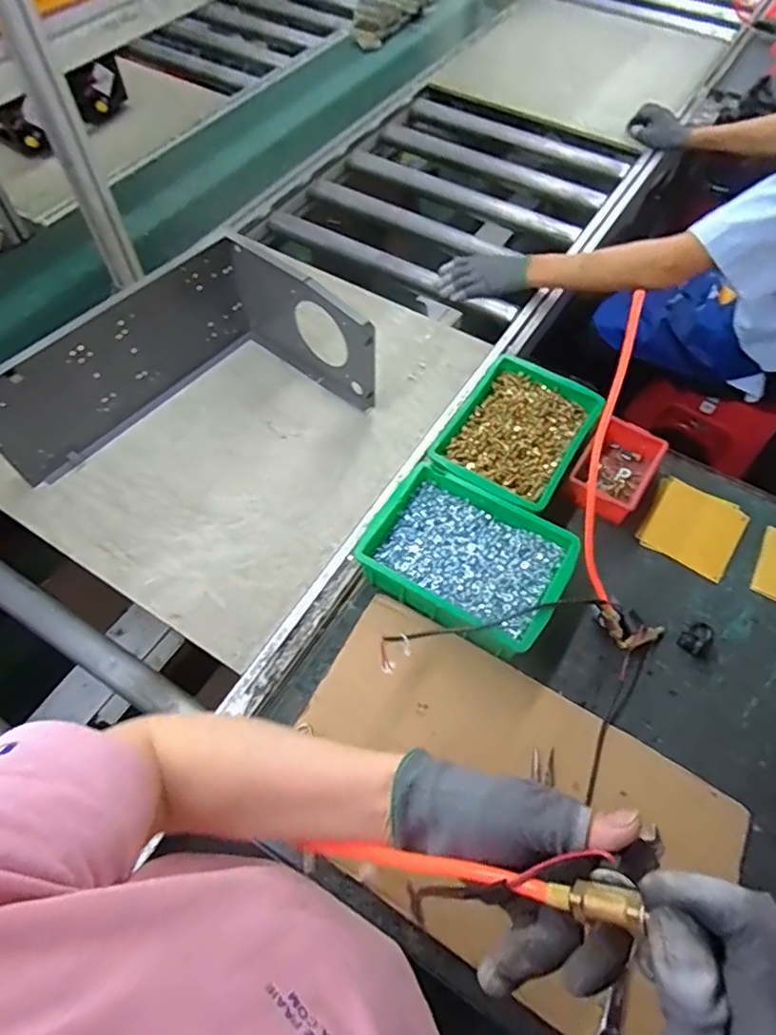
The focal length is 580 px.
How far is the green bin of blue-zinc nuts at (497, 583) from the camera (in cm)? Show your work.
Opposite edges: (374, 517), (551, 616)
Real size: about 27.3 cm
Size in pixels = sqrt((551 - 374)^2 + (616 - 517)^2) = 203 px
Depth = focal length * real size / size in pixels = 580 * 27.3 / 203 = 78.0 cm
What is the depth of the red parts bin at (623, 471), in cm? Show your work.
Opposite edges: (646, 430), (599, 517)
Real size: about 14.6 cm
Size in pixels = sqrt((646 - 599)^2 + (517 - 430)^2) = 99 px
Depth = focal length * real size / size in pixels = 580 * 14.6 / 99 = 85.5 cm
